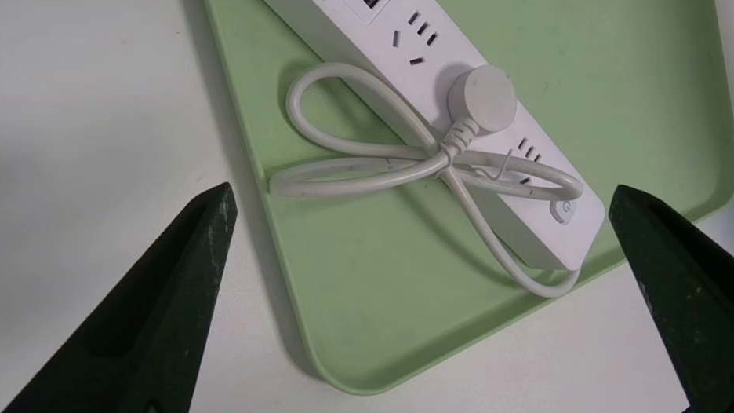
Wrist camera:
Input: is point (564, 64) nearer to camera compared to point (284, 104)
True or false?
Output: false
Input: which is nearer, point (341, 85) or point (732, 166)
Output: point (341, 85)
Input: the depth at point (444, 374)? Answer in centimetres. Roughly is fine.
Output: 27
Input: What's the distance from my viewpoint to point (365, 124)? Answer in centimetres. Roughly is fine.
Output: 25
Input: Does point (633, 250) fall at a range of less than 5 cm from the camera? True or false?
Output: false
Input: Measure the straight-line distance from point (564, 64) to point (444, 374). Answer in centimetres. Roughly is fine.
Output: 20
